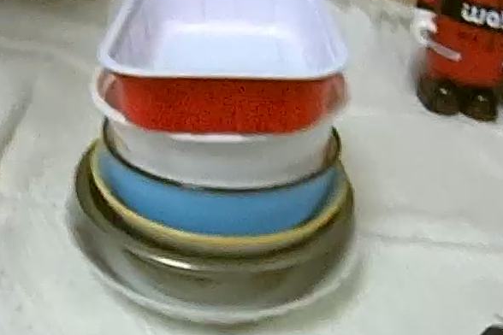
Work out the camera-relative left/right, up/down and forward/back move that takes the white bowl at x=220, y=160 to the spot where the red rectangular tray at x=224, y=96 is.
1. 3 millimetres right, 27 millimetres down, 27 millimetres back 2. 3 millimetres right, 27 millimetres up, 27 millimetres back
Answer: 2
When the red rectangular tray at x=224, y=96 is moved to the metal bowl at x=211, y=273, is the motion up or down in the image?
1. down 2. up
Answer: 1
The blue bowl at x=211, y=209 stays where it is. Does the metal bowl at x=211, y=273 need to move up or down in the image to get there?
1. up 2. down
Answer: 1
